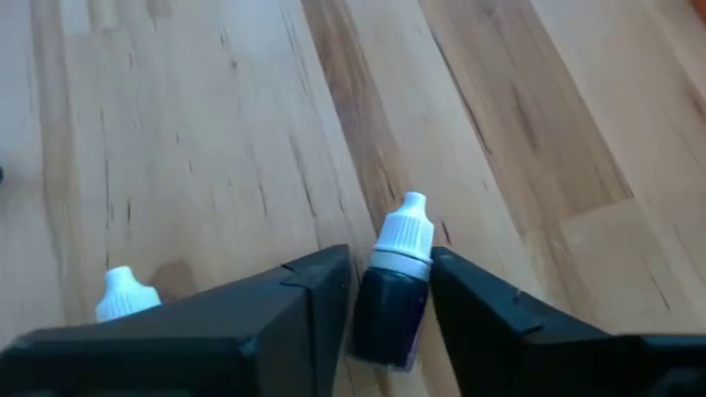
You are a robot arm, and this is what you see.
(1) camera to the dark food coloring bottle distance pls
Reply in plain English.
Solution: The distance from the camera to the dark food coloring bottle is 7.8 centimetres.
